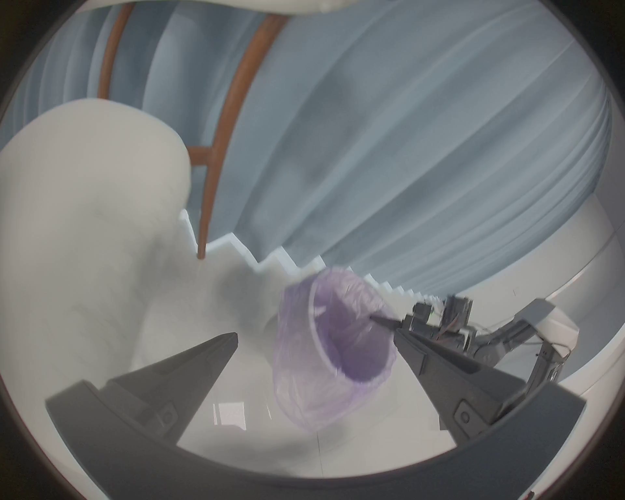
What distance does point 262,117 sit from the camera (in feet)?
0.795

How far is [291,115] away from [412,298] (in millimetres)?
1464

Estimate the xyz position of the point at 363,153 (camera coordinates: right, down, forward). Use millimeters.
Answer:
(124, -235, 363)

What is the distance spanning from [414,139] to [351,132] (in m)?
0.173

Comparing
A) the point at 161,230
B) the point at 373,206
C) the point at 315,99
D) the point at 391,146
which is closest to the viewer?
the point at 161,230

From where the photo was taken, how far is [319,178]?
344mm

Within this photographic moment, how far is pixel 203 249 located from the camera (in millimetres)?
461

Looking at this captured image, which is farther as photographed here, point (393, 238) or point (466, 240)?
point (466, 240)

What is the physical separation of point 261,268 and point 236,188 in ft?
1.091

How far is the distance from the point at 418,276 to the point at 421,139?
3.096 feet

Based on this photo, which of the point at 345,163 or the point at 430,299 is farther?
the point at 430,299

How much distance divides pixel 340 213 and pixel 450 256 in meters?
0.816

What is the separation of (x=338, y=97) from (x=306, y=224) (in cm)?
38.7

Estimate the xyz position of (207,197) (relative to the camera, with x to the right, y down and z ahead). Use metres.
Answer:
(-0.211, -0.107, 0.297)

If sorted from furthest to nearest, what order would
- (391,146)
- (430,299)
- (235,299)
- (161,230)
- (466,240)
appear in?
(430,299) → (466,240) → (235,299) → (391,146) → (161,230)

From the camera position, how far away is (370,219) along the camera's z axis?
597 millimetres

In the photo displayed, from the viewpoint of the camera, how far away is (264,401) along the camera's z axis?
387 millimetres

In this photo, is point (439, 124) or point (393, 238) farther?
point (393, 238)

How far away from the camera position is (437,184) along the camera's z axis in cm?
42.8

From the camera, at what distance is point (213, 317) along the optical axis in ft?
1.448

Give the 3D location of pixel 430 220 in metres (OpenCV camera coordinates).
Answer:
(0.473, -0.121, 0.585)

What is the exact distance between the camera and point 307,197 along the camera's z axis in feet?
1.244

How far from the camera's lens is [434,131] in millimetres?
277
